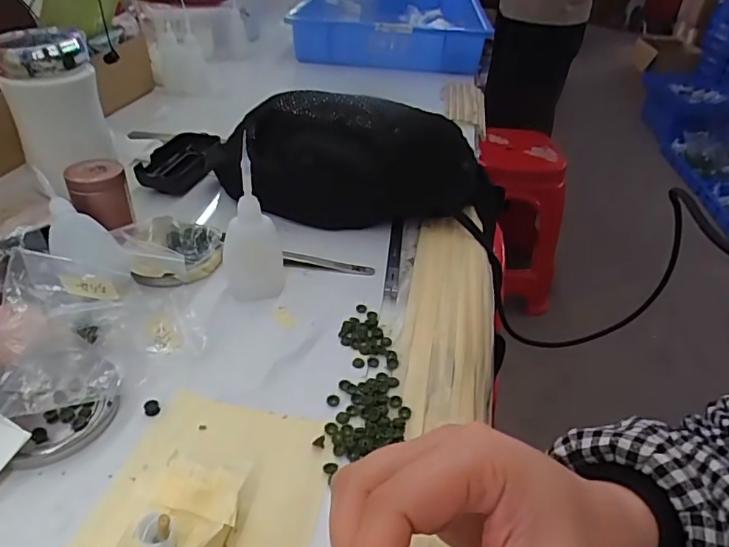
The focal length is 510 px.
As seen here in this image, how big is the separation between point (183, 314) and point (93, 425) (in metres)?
0.09

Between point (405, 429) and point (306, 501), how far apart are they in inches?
2.82

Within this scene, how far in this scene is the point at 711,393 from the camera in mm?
1619

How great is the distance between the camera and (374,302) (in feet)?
1.31

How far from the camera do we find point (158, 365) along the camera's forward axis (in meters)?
0.33

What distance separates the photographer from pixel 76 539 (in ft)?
0.81

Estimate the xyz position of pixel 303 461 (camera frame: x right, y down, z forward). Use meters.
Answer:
(-0.034, 0.106, 0.289)

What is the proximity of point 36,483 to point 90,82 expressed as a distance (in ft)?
1.15

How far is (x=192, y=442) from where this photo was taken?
29.5 cm

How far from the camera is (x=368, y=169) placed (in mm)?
466

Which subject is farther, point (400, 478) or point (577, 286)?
point (577, 286)

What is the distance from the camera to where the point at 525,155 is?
1.50 m

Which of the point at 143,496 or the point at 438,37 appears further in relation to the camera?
the point at 438,37

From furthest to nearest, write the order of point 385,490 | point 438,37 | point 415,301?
point 438,37 > point 415,301 > point 385,490

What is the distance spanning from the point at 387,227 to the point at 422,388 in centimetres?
20.4

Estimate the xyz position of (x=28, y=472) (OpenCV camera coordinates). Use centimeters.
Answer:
(-17.9, 10.6, 27.3)

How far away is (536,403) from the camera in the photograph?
5.066 feet

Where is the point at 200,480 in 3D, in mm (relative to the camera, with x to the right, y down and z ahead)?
(-77, 97, 241)

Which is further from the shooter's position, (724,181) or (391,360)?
(724,181)

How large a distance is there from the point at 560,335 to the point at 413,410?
1.56m

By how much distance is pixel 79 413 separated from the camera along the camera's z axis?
0.30 meters

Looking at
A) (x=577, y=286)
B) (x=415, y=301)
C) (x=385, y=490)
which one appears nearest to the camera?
(x=385, y=490)

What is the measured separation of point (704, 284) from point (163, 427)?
1.68 m
